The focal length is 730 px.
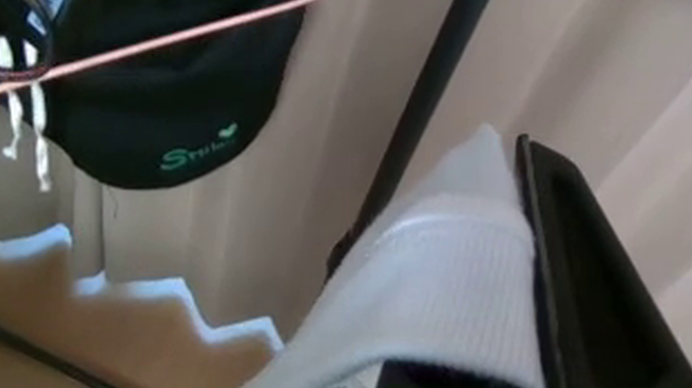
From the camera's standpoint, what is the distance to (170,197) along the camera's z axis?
3.986 feet

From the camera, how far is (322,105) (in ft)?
3.178

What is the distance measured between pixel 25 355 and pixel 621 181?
1.056 meters

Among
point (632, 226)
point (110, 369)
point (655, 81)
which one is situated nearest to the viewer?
point (655, 81)

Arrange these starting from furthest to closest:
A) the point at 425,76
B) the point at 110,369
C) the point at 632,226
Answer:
the point at 110,369 → the point at 632,226 → the point at 425,76

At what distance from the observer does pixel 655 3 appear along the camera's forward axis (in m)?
0.639

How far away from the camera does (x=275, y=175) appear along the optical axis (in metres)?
1.068

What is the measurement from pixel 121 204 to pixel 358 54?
1.691ft

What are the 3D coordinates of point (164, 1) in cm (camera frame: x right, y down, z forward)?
(-15.1, -16.4, 64.4)

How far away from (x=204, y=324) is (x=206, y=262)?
0.694 feet

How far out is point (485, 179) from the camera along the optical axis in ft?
0.356

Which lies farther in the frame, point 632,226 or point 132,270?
point 132,270

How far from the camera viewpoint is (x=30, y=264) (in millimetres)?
1434

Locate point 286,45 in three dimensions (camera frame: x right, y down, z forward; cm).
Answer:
(-5.5, -14.6, 73.2)

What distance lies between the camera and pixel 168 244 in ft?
4.386

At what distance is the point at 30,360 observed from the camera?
4.368 feet

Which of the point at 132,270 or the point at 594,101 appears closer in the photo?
the point at 594,101

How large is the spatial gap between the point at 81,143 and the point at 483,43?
41.2 centimetres

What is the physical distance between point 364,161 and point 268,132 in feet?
0.435

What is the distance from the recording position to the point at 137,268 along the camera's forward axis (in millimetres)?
1385

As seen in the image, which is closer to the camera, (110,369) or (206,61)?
(206,61)

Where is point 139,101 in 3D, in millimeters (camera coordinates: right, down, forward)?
(-190, -87, 716)
